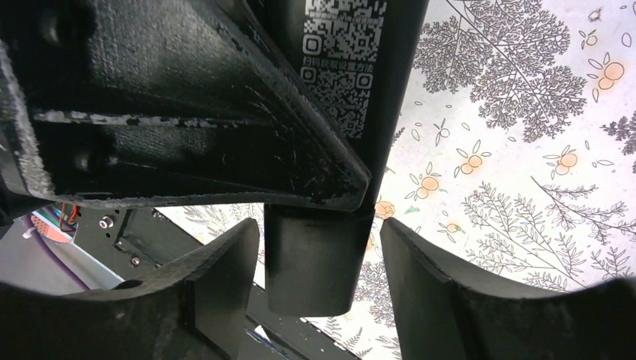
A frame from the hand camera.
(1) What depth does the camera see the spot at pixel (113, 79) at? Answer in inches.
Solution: Estimated at 2.9 inches.
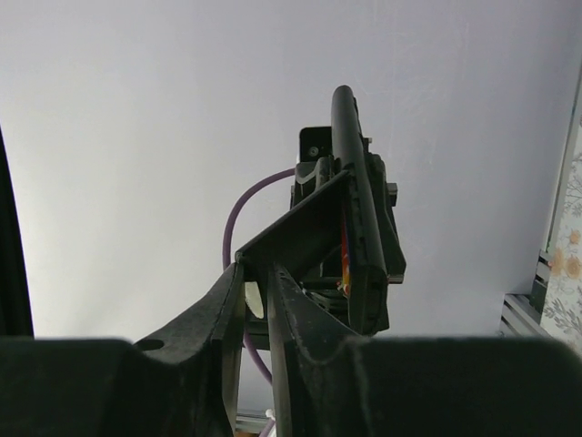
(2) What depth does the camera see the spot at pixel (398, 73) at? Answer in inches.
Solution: Estimated at 24.3 inches.
